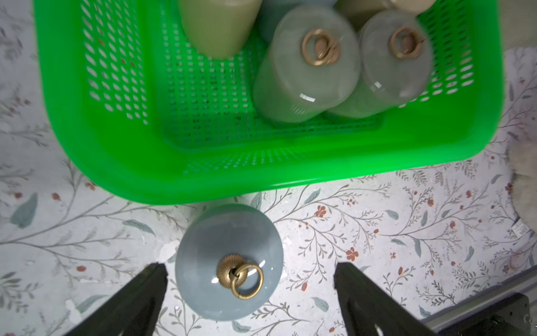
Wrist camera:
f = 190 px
1. How much do the fingers need to go left or right to get in line with the tea canister at (229, 262)?
left 1.7 cm
2. what's the forward distance to the tea canister at (229, 262) from the fingertips along the tool axis
A) 2.2 cm B) 4.6 cm
A
